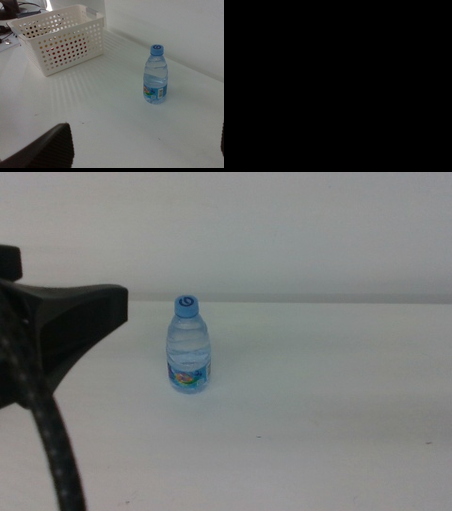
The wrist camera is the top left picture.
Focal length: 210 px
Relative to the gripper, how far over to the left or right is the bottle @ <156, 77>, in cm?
3.4 centimeters to the right
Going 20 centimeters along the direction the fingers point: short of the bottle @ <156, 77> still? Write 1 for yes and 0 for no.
1
